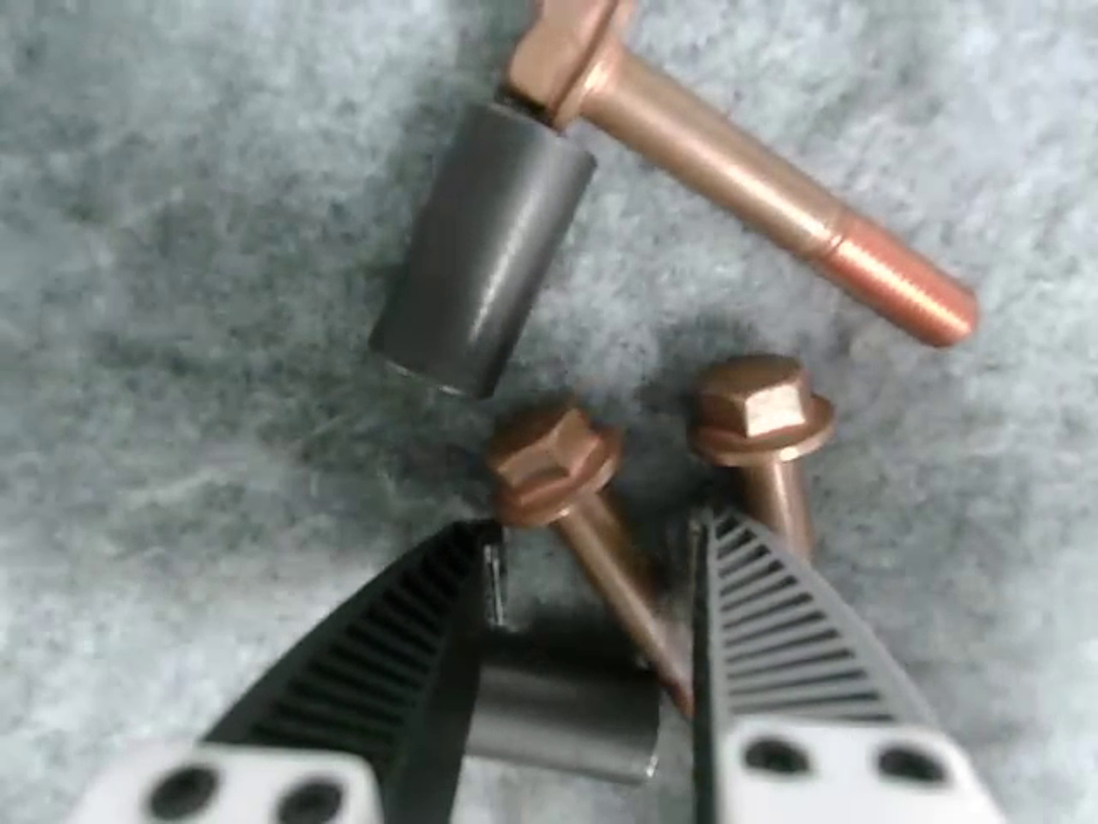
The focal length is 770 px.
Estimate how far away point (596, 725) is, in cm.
11.4
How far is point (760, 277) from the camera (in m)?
0.112
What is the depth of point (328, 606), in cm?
11.9
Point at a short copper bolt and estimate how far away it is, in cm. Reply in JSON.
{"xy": [760, 412], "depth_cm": 10.3}
